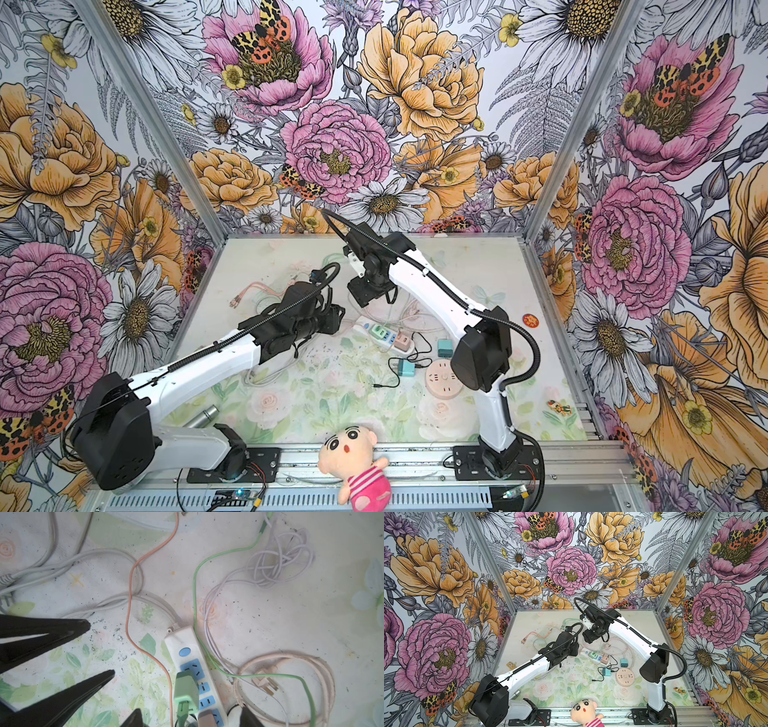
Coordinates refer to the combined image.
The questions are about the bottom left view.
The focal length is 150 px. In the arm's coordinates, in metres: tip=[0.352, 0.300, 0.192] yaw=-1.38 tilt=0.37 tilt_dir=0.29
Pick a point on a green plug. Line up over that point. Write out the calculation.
Green plug: pixel (187, 690)
Spot straight below the gripper: (193, 654)
Error right in the image ≈ -0.009 m
Error up in the image ≈ -0.034 m
Image right, in the arm's axes = (cos(yaw), sin(yaw)) = (cos(-1.38), sin(-1.38)) = (0.190, -0.982)
Image up, in the arm's axes = (-sin(yaw), cos(yaw)) = (0.982, 0.190)
Move = error right · image right + error up · image up = -0.009 · (0.190, -0.982) + (-0.034) · (0.982, 0.190) = (-0.035, 0.002) m
Goal = tip + move = (0.352, 0.300) + (-0.035, 0.002) = (0.317, 0.302) m
Distance to move = √((-0.035)² + 0.002²) = 0.035 m
Lined up already (within 0.02 m)? 0.035 ≥ 0.02, so no
